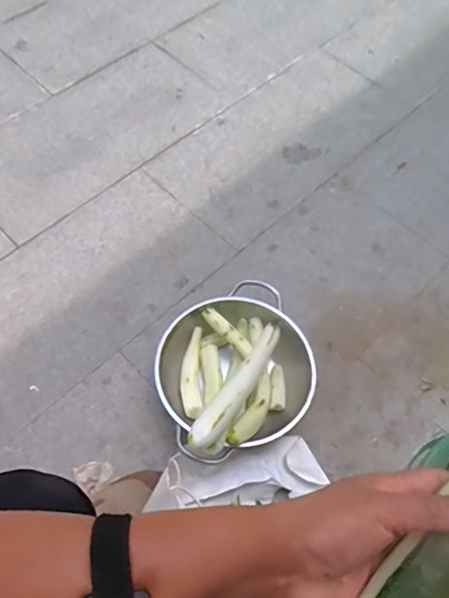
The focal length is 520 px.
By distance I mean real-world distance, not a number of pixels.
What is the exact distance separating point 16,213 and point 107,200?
19.2 cm

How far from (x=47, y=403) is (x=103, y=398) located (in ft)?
0.292

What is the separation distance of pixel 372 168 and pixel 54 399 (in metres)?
0.769

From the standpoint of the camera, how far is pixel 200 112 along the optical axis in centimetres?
115.9

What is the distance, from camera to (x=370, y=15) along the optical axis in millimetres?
1324

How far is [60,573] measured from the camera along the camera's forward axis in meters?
0.266

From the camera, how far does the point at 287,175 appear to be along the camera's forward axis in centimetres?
107.2

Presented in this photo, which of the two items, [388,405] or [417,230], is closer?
[388,405]

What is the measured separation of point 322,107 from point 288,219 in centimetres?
32.8

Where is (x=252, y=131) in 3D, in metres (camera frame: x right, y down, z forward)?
(0.061, -0.362, 1.139)

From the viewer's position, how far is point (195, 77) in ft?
3.978

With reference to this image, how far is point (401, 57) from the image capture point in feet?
4.089

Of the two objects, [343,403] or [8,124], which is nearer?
[343,403]

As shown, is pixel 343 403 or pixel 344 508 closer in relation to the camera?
pixel 344 508

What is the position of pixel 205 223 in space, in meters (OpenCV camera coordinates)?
(-0.036, -0.147, 1.017)

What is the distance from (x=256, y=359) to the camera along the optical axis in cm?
78.6

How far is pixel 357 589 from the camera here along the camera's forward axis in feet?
0.998

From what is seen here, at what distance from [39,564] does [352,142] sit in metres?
1.050

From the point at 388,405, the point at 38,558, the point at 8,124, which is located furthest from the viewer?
the point at 8,124

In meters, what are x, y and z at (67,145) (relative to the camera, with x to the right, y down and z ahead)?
(-0.333, -0.324, 1.107)

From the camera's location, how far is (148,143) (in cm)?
112.6

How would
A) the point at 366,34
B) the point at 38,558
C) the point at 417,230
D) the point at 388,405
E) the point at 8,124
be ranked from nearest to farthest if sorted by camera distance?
1. the point at 38,558
2. the point at 388,405
3. the point at 417,230
4. the point at 8,124
5. the point at 366,34

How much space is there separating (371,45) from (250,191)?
539 millimetres
